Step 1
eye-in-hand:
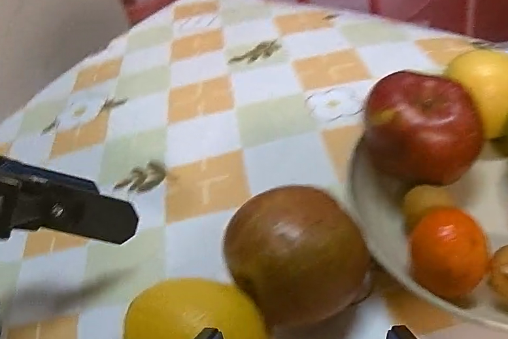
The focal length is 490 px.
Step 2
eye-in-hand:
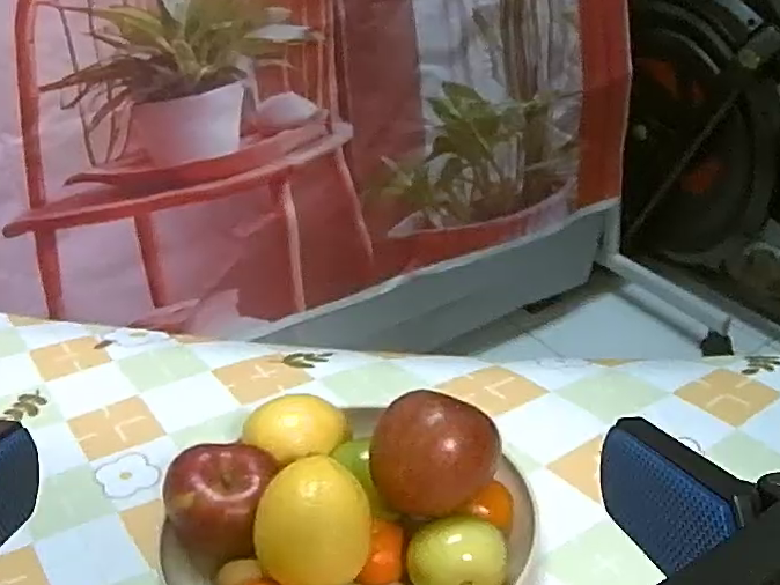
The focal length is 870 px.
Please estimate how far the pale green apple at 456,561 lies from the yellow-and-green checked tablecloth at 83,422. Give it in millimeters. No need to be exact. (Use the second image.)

289 millimetres

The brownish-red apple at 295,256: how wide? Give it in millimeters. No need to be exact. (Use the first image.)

55 millimetres

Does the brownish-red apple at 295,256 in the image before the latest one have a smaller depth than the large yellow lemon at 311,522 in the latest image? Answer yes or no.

yes

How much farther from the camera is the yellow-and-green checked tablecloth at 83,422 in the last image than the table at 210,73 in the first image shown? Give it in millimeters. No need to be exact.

147 millimetres

